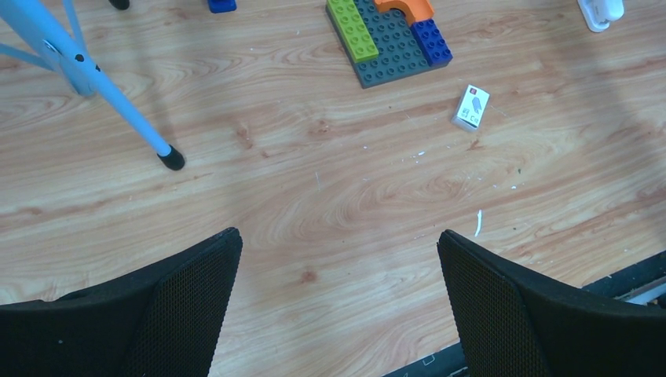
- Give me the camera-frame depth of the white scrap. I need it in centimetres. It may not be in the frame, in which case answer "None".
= 40.0
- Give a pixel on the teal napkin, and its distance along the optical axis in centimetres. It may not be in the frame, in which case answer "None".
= None
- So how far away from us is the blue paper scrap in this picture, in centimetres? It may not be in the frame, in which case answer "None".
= None
